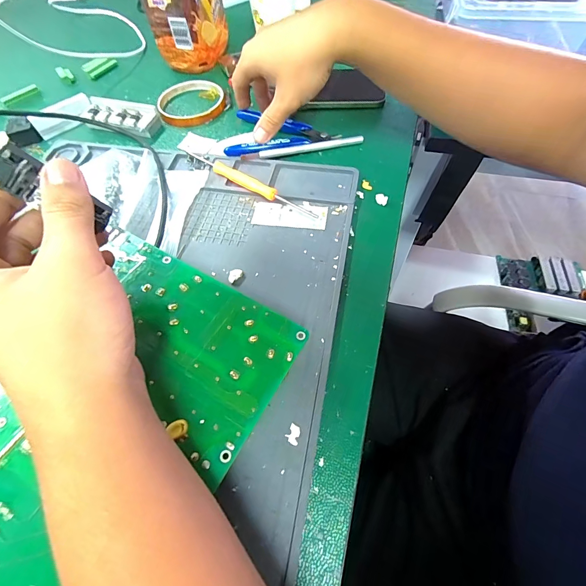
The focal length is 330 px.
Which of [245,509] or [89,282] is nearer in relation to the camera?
[89,282]

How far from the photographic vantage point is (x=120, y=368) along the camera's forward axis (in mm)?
139

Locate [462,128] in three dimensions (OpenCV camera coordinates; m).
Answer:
(0.157, -0.152, 0.302)

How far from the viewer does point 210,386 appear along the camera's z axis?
201 millimetres

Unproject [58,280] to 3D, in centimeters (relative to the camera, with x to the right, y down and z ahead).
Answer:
(-9.3, -0.5, 13.1)

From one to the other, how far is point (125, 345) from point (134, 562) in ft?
0.251

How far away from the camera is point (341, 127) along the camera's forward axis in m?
0.379

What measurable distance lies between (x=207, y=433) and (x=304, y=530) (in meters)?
0.079

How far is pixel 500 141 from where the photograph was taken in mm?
301

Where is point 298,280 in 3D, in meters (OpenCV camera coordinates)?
(0.005, -0.010, 0.275)

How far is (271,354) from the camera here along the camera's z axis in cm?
21.2

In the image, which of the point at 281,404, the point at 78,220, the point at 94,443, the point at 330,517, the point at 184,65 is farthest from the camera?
the point at 184,65

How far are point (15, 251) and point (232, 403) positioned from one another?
0.144 metres

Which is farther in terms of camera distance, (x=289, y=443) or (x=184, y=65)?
(x=184, y=65)

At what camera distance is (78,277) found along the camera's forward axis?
5.35 inches

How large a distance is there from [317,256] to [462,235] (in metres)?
1.194

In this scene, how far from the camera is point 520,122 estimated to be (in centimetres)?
28.3

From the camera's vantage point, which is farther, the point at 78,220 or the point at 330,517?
the point at 330,517

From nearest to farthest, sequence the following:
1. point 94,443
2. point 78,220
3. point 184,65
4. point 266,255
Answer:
point 94,443, point 78,220, point 266,255, point 184,65

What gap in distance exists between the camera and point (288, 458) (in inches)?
8.23

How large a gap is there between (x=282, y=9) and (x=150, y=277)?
430mm

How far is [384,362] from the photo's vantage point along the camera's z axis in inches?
17.58

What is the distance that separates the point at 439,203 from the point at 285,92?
9.95 inches
